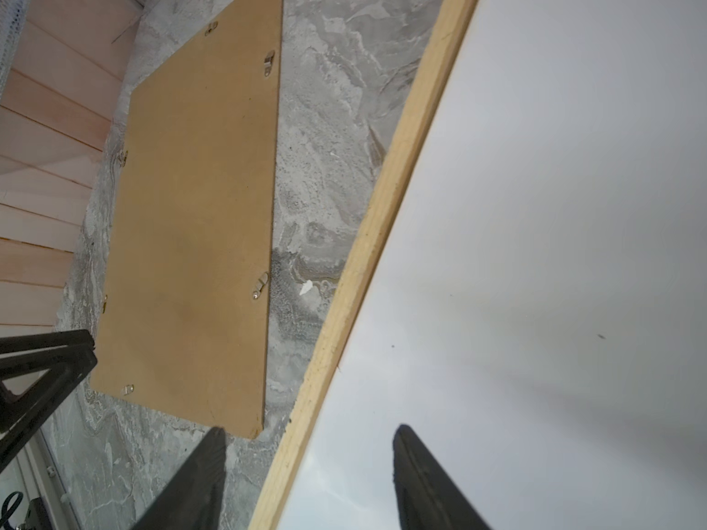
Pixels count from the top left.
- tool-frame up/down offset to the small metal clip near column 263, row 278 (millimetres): down: 29
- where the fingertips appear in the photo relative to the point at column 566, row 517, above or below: above
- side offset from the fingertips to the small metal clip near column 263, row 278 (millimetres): left: 34
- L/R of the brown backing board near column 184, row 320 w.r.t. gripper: left
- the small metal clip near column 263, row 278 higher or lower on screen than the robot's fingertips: higher
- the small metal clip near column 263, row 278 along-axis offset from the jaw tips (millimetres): 154
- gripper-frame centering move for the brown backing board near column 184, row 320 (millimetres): left: 118, down: 89
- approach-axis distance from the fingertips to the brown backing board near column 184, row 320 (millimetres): 185
